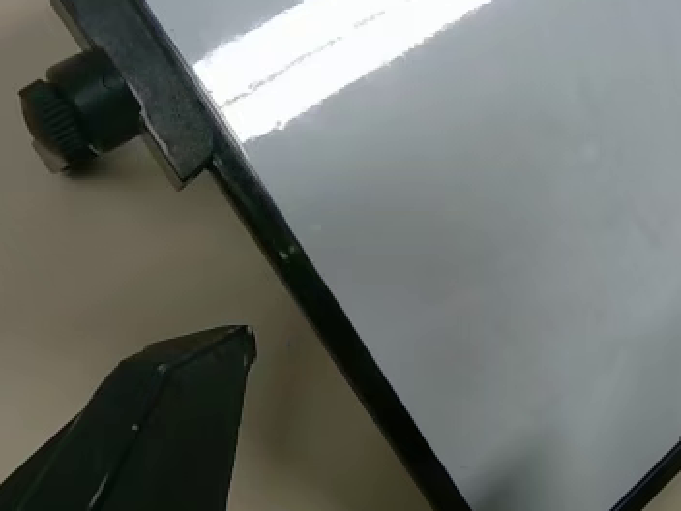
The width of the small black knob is 1.3 centimetres.
